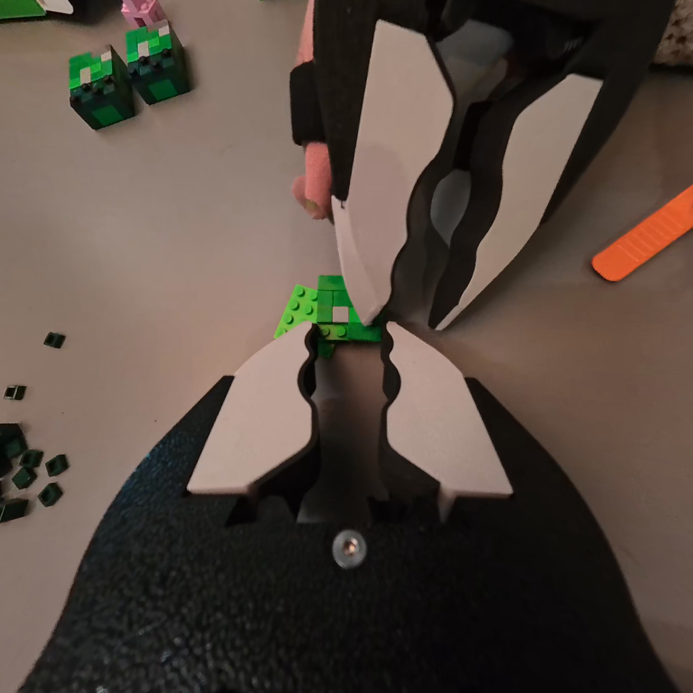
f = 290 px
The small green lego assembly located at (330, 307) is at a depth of 5.7 inches.
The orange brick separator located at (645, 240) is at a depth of 5.4 inches.
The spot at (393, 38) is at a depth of 2.8 inches.
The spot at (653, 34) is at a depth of 3.2 inches.
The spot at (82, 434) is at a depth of 6.1 inches.
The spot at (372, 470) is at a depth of 5.3 inches.
